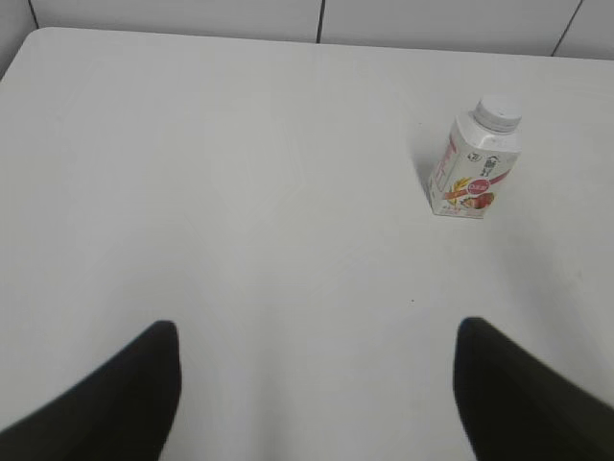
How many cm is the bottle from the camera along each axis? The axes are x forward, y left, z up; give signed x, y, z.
43.2, -16.0, 5.6
